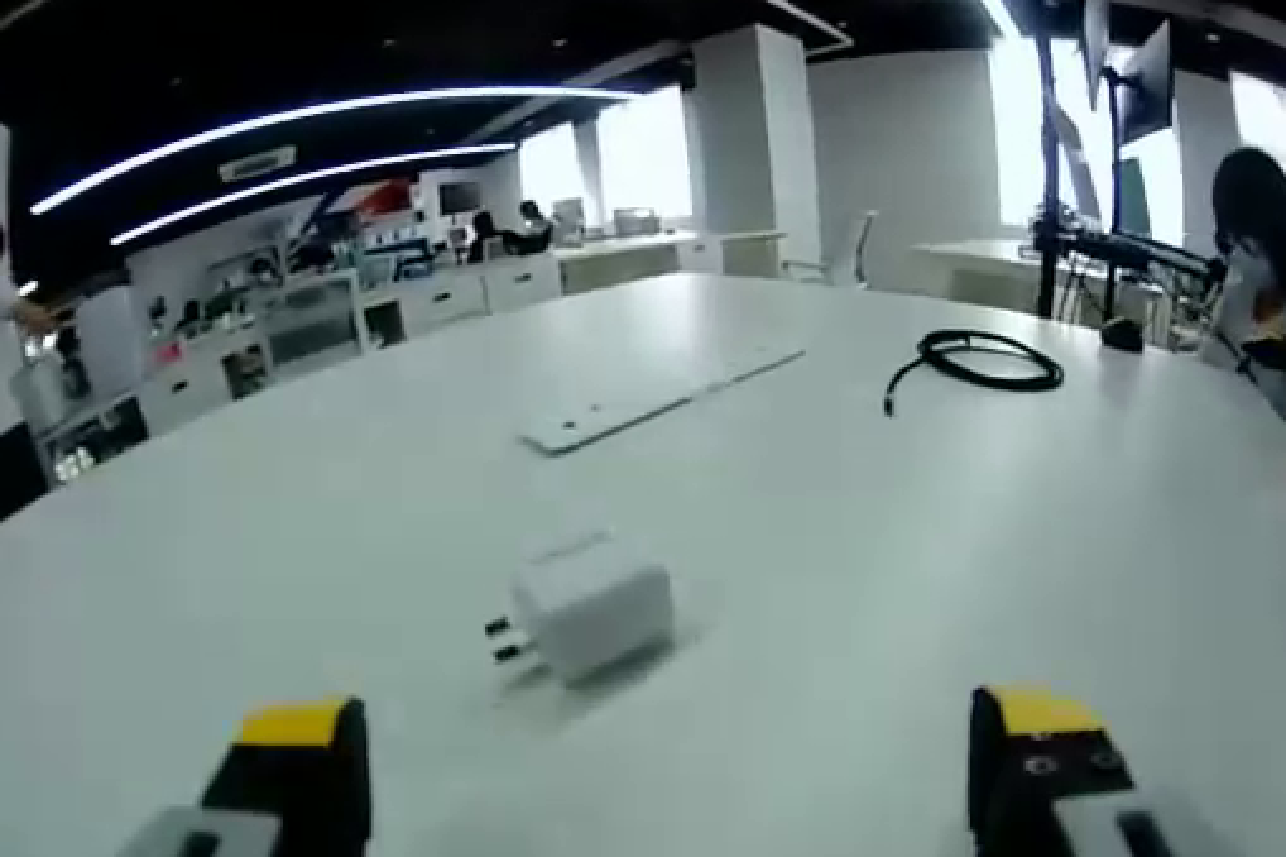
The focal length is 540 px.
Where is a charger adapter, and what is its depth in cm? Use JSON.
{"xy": [587, 605], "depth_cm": 16.2}
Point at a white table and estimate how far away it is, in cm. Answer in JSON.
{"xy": [900, 686], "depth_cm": 15.4}
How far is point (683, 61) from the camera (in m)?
4.497
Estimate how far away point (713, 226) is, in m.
4.411
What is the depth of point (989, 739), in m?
0.074
